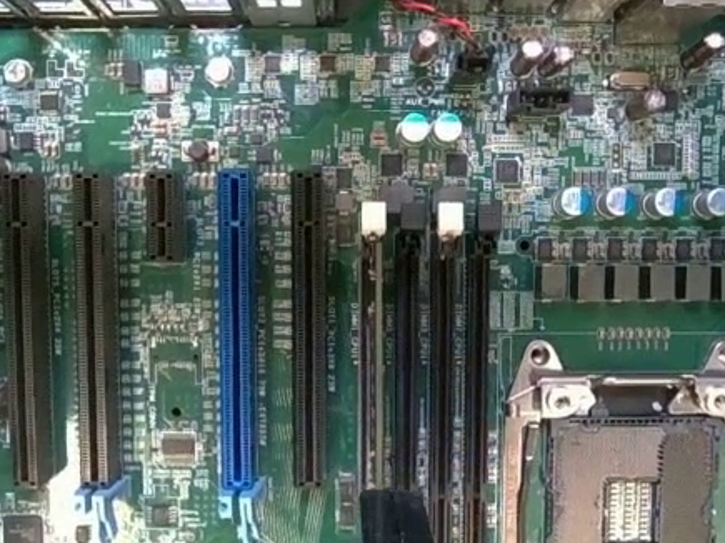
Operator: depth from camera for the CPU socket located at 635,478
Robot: Around 0.193 m
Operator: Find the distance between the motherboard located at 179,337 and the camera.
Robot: Around 0.191 m
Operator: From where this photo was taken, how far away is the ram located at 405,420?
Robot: Around 0.190 m
